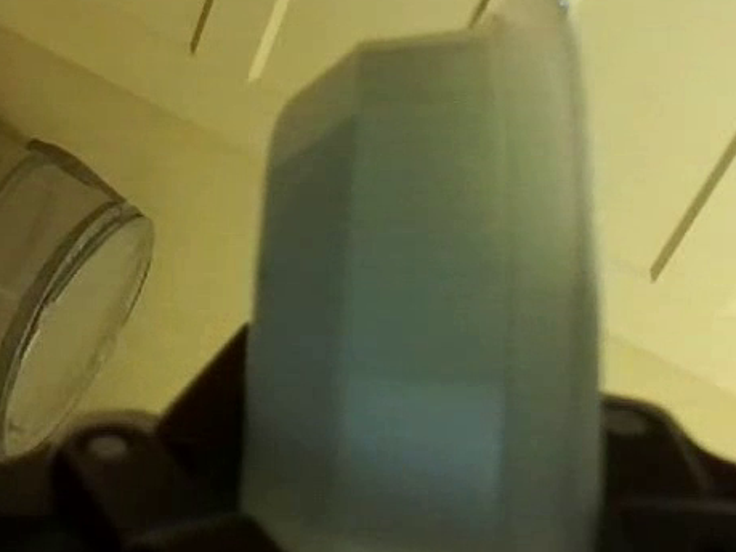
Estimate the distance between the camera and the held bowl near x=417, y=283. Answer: around 13 centimetres
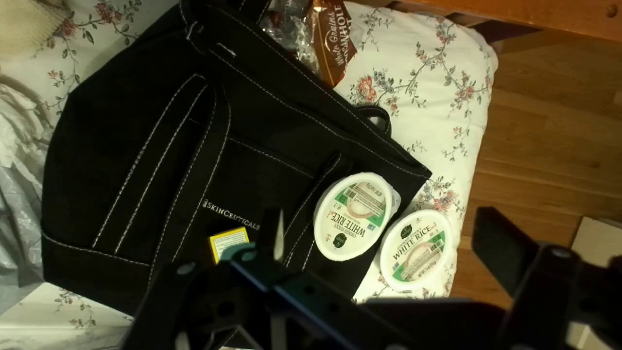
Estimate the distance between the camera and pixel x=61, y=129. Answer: around 40 centimetres
